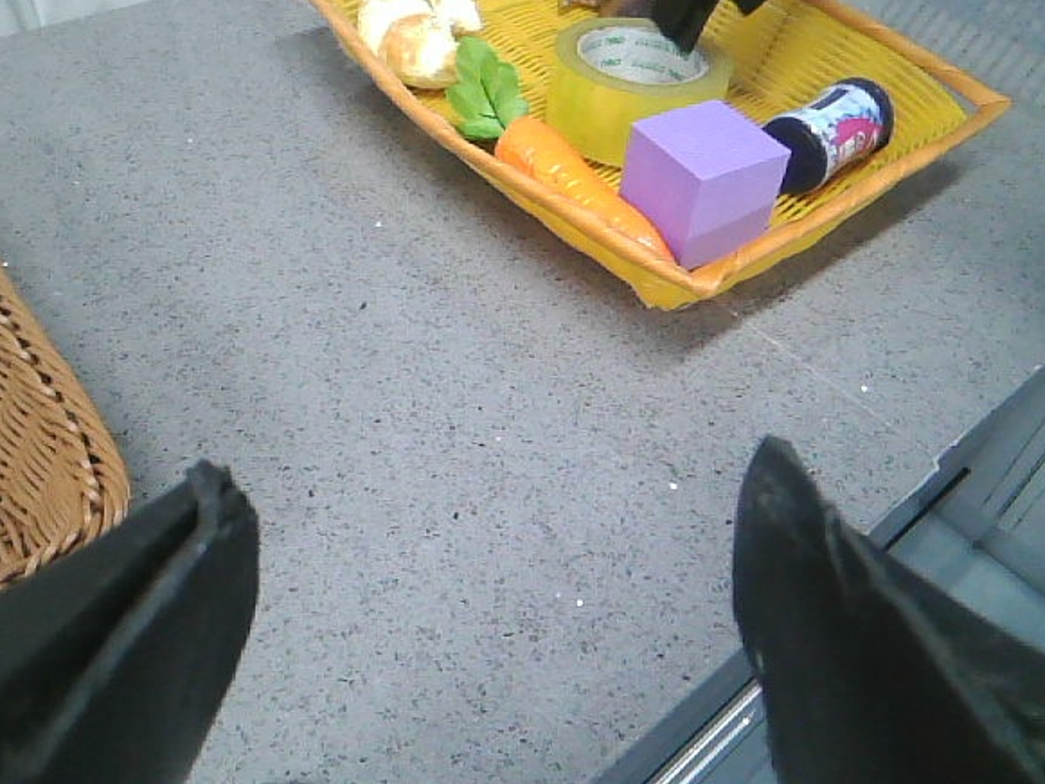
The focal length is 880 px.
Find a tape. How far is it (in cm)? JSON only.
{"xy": [612, 94], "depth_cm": 50.7}
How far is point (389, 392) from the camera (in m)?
0.414
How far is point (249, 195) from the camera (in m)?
0.518
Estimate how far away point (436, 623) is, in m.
0.335
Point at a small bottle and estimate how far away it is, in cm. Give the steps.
Position in the image: (828, 133)
Opposite edges: (811, 102), (846, 163)
Span in pixels = sqrt((846 - 811)**2 + (163 - 102)**2) = 70 px
Physical span ~ 4.0 cm
Depth = focal length * physical span / span in pixels = 880 * 4.0 / 70 = 50.3 cm
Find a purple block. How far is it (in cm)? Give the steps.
Position in the image: (704, 169)
Opposite edges: (651, 218), (757, 127)
Span in pixels = sqrt((757 - 651)**2 + (218 - 127)**2) = 140 px
Physical span ~ 7.3 cm
Depth = focal length * physical span / span in pixels = 880 * 7.3 / 140 = 45.9 cm
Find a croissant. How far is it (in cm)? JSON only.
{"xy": [412, 20], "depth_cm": 55.1}
